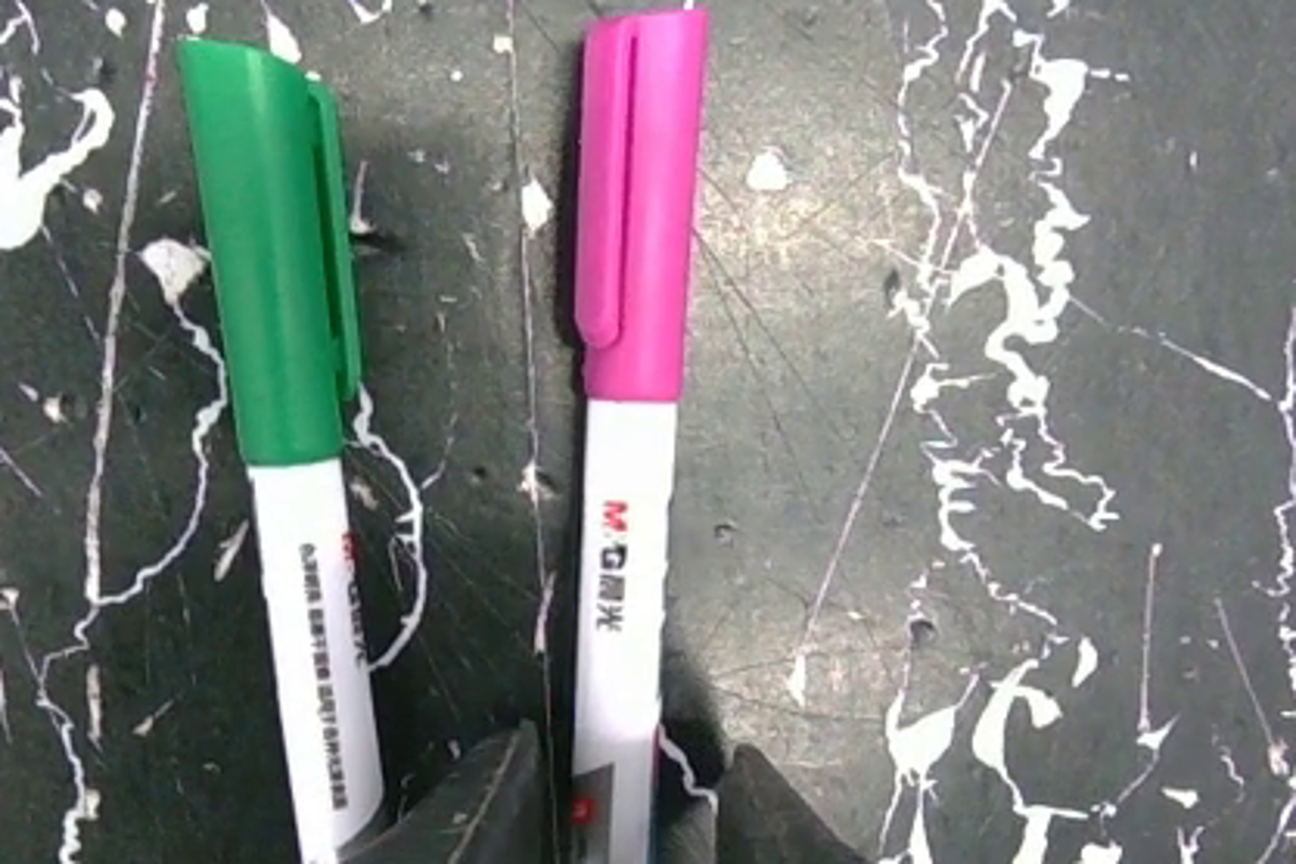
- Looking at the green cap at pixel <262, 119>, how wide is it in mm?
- about 14 millimetres
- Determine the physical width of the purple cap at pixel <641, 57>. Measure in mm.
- about 12 millimetres
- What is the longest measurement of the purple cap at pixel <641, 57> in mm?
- about 39 millimetres
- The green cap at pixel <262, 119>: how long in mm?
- about 41 millimetres
